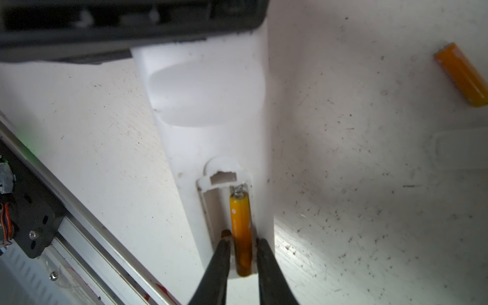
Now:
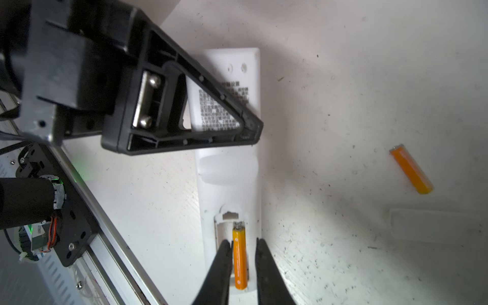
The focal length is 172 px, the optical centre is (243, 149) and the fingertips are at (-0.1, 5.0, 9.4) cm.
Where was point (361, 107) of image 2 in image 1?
[391, 0]
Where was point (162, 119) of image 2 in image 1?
out of view
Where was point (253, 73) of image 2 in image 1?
out of view
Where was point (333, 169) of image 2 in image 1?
[355, 93]
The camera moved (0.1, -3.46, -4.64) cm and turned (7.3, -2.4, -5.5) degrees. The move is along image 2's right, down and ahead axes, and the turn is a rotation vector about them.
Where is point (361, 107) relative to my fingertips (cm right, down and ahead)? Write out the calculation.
In image 1: (391, 0)
Lens distortion: small
With the camera's turn undone = (391, 0) rotated by (-7.3, 2.4, 5.5) degrees = (402, 44)
Shift in y = 44 - 107 = -63 px
Pixels from centre = 44 - 149 = -105 px
Depth = (focal length * move down - pixels from centre * move ahead) / shift = (172 * (-3.46) - (-105) * (-4.64)) / (-63) = (-595.12 - 487.2) / (-63) = -1082.32 / (-63) = 17.2 cm
Right of the camera: about 11.9 cm
Down from the camera: about -3.9 cm
Offset = (right, down, depth) - fingertips = (11.9, -3.9, 17.2) - (-0.1, 5.0, 9.4) = (12.0, -8.9, 7.8) cm
Would the fingertips close on that exact spot? no
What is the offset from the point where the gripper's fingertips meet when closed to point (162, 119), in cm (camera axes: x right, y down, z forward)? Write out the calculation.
In image 1: out of view, so can't triangulate
Depth by eye: about 10.3 cm
Right of the camera = (x - centre x) * depth / focal length = (162 - 243) * 10.3 / 172 = -4.9 cm
Down from the camera = (y - centre y) * depth / focal length = (119 - 149) * 10.3 / 172 = -1.8 cm
Offset = (right, down, depth) - fingertips = (-4.9, -1.8, 10.3) - (-0.1, 5.0, 9.4) = (-4.8, -6.8, 0.9) cm
Would the fingertips close on that exact spot? no
